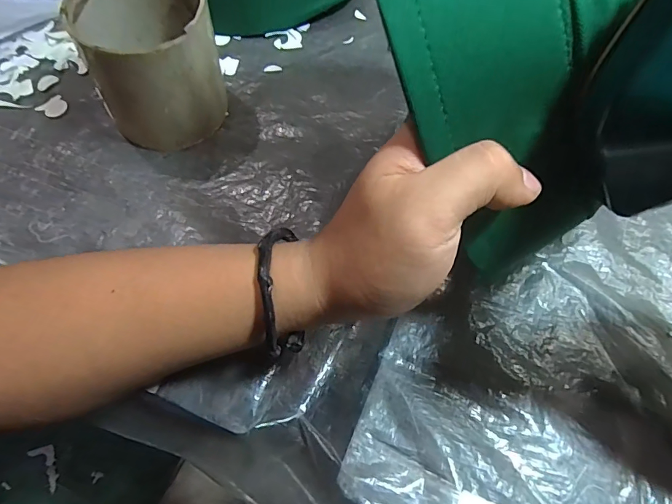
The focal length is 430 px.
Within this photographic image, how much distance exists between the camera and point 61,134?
33.4 cm

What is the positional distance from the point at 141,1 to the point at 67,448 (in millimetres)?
1016

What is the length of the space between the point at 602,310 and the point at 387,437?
0.527 ft

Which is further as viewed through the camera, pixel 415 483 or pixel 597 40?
pixel 415 483

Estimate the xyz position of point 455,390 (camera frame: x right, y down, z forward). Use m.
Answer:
(0.070, 0.081, 0.248)

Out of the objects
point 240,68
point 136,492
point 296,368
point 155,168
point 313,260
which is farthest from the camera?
point 136,492

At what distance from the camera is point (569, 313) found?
275mm

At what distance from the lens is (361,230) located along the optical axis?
6.33 inches

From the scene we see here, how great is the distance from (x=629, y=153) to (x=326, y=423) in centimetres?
19.5

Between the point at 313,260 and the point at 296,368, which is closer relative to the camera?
the point at 313,260

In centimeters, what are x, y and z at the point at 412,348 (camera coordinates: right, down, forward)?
(4.7, 5.8, 25.9)

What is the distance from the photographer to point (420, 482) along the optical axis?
224 mm

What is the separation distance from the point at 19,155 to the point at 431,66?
0.32 meters

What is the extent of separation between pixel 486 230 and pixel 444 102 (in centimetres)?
6.2

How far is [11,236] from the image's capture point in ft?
0.96

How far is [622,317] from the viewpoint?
0.885 ft

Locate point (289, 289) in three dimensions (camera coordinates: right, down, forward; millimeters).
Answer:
(-20, 16, 186)

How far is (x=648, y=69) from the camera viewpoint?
5.22 inches

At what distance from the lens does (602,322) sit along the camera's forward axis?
0.886 feet

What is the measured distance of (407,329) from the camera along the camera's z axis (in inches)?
10.38

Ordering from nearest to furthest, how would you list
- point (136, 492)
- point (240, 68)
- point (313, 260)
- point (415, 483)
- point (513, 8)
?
point (513, 8) < point (313, 260) < point (415, 483) < point (240, 68) < point (136, 492)

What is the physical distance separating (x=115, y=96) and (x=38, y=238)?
109 mm

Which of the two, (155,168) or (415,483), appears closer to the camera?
(415,483)
